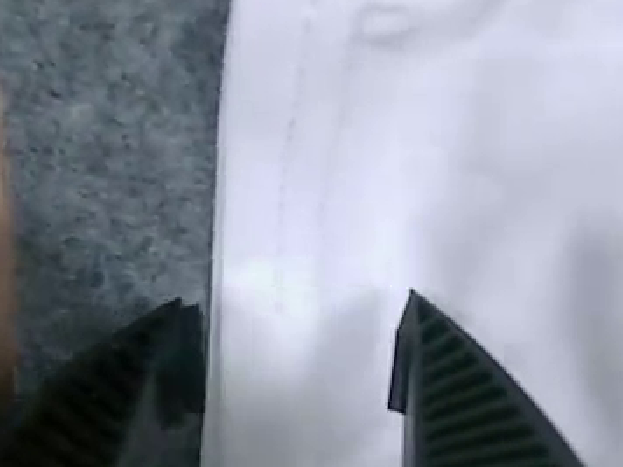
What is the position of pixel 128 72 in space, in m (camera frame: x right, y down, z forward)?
(-0.028, -0.025, 0.119)

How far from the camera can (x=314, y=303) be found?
0.133 metres

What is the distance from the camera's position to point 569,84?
0.386ft

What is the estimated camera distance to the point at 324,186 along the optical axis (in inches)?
4.90

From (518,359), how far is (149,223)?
0.067 metres

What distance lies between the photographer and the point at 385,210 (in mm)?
127

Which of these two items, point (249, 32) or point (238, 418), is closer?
point (249, 32)

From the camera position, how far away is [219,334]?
135mm

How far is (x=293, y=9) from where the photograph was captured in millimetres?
111

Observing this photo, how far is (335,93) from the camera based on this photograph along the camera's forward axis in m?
0.117

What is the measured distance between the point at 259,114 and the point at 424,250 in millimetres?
35

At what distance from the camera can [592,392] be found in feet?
0.470

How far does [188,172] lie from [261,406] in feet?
0.145

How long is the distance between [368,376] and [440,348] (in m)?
0.028

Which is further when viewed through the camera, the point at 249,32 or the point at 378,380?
the point at 378,380

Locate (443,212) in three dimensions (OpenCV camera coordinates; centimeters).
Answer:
(2.1, -0.3, 12.7)

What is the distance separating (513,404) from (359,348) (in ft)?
0.123

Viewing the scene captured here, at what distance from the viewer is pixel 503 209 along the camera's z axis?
0.417ft

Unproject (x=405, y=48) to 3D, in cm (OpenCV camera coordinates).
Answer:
(1.3, -2.6, 11.4)

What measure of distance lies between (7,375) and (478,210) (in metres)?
0.091
